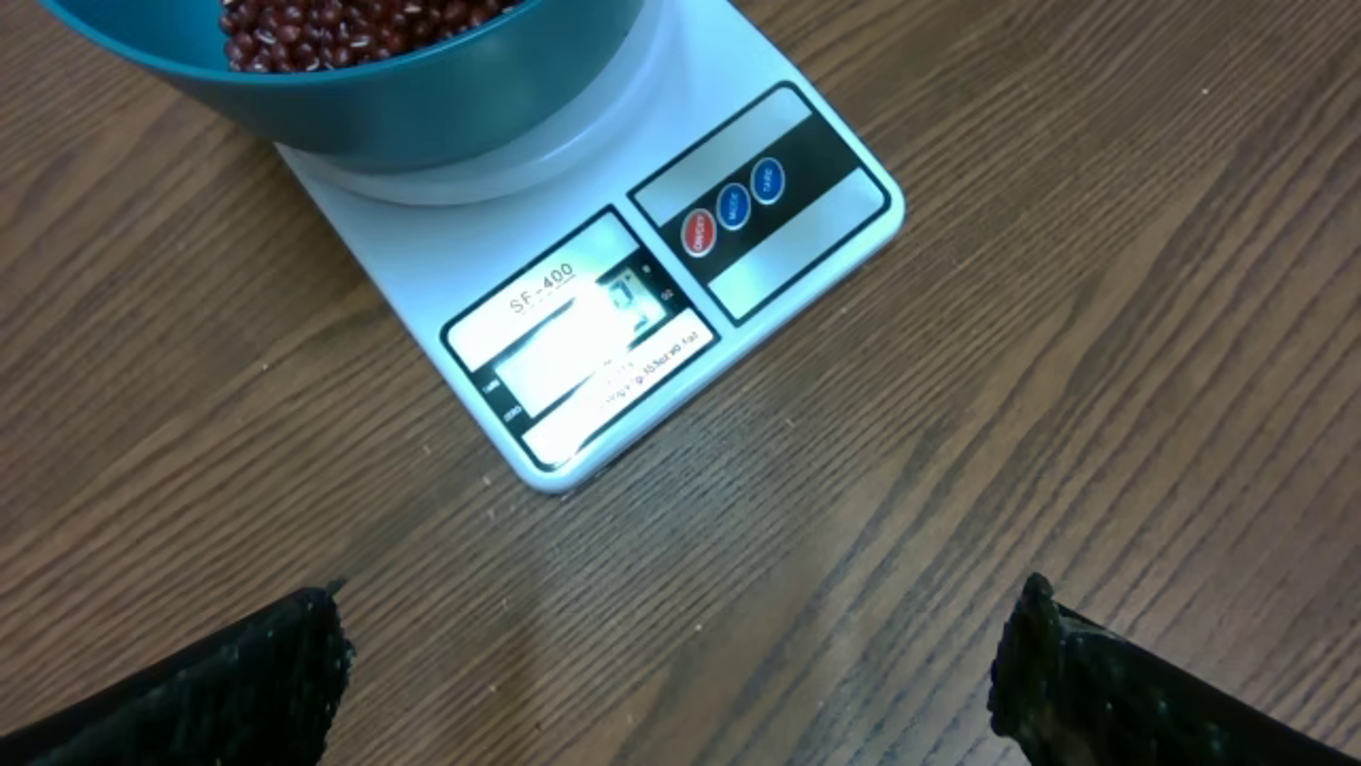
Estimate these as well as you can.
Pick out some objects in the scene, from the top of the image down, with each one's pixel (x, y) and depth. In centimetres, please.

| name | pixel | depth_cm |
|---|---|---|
| teal bowl | [471, 94] | 16.1 |
| white kitchen scale | [577, 281] | 21.4 |

